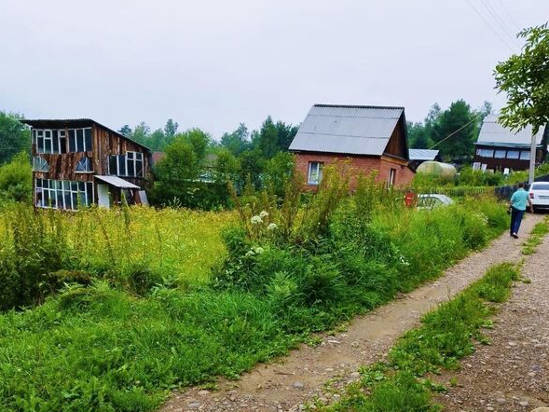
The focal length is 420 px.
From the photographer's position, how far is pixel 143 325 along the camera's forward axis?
4514 millimetres

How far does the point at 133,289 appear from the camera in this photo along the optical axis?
5.73m

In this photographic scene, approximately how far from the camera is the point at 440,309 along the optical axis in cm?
594

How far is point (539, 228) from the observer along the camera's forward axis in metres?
14.9

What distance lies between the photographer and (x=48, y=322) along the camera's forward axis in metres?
4.76

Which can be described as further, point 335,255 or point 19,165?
point 19,165

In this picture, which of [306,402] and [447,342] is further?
[447,342]

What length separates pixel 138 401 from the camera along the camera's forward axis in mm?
3494

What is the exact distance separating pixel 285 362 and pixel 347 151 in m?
25.7

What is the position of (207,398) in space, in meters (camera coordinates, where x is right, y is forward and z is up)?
(-0.59, 3.71, -1.70)

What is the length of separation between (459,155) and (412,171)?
3287 cm

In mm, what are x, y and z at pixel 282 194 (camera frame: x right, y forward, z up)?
(169, 8543, 235)

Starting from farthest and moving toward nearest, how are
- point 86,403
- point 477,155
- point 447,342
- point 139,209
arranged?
point 477,155 > point 139,209 > point 447,342 > point 86,403

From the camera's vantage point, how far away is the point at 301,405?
364 centimetres

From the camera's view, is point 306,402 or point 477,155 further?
point 477,155

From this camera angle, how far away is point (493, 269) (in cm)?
833

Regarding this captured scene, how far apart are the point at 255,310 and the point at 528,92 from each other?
11.7ft

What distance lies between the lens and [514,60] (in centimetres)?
345

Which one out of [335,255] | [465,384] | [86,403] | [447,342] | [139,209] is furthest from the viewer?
[139,209]

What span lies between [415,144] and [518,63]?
262 feet

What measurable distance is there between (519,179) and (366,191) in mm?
34084

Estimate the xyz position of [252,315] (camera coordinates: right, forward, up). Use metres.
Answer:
(-0.27, 5.03, -1.31)

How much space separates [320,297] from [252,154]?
3818 cm
